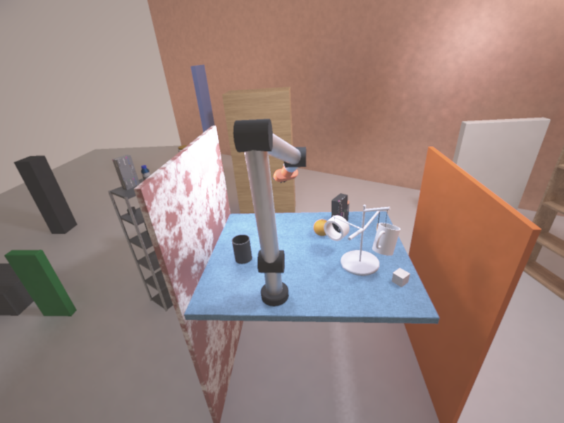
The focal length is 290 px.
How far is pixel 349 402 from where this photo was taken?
56.29 inches

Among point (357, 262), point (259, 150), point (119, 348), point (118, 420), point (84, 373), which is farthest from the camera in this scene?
point (119, 348)

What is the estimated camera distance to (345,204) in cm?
137.3

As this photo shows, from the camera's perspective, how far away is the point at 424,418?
1350 millimetres

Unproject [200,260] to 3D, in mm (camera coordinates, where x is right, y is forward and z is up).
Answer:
(-333, 1184, -200)

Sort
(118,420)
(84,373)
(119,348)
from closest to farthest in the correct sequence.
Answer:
1. (118,420)
2. (84,373)
3. (119,348)

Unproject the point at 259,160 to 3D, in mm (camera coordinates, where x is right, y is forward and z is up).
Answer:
(-56, 727, 128)

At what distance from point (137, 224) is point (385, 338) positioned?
1615 millimetres

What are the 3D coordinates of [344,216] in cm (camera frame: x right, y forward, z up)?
(30.1, 139.6, -2.5)

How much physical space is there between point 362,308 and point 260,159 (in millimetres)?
625

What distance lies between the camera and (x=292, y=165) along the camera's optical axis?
1113 mm

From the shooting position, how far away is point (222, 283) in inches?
45.14

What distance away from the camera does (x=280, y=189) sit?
2929 millimetres

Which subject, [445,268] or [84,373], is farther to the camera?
[84,373]

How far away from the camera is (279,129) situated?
2638 millimetres

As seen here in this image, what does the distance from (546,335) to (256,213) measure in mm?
1949

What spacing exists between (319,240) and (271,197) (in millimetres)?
614

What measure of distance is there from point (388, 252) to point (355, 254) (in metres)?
0.190

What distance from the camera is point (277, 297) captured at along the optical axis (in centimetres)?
101.2

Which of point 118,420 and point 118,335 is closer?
point 118,420

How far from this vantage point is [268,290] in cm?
101.9

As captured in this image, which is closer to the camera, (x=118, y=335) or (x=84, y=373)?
(x=84, y=373)

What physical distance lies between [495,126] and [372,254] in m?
1.737
